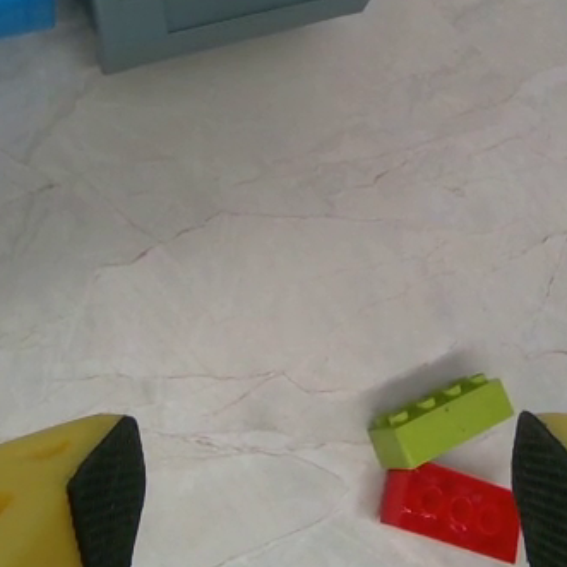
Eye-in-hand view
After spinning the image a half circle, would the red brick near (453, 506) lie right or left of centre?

left

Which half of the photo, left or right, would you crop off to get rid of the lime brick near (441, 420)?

right

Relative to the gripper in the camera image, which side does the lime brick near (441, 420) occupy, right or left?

right

